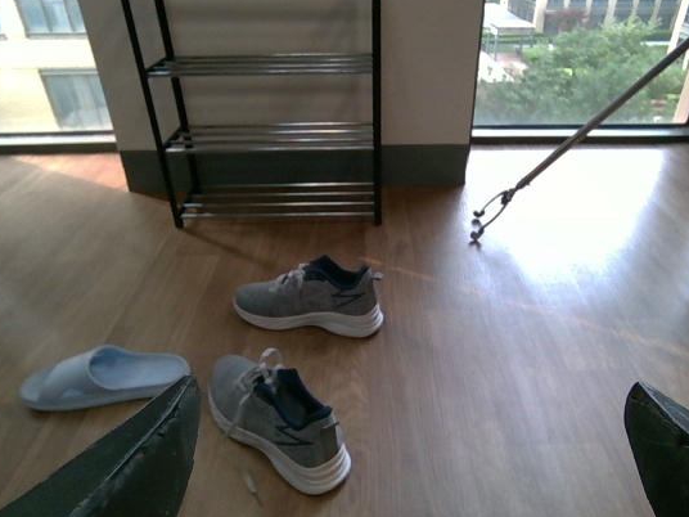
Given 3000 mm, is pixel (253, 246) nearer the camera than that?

yes

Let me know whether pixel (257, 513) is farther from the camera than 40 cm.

yes

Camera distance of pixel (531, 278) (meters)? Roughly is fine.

1.03

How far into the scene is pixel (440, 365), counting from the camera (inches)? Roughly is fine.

33

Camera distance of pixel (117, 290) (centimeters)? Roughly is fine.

106

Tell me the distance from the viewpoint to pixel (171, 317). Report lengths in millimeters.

971

